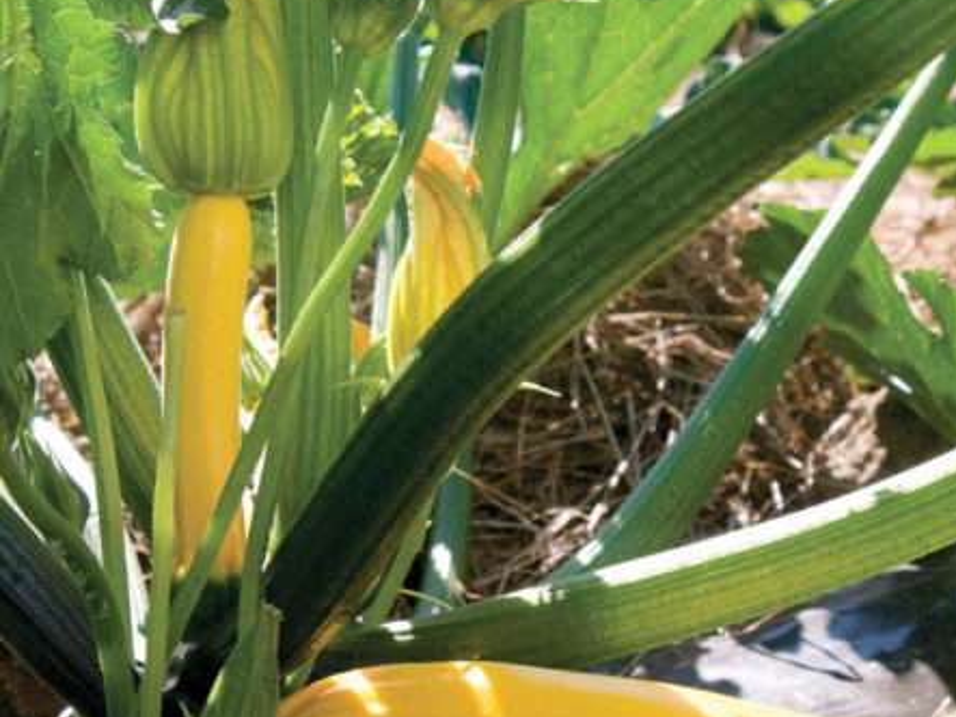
Measure how far the green leaf at 900,329 and the squash blossom at 434,249 are from each other. (in cm) Roughly is fine. Answer: about 20 centimeters
How far away from the viewer does the squash blossom at 434,249 sit? (in cm) Roughly is fine. Answer: about 89 centimeters
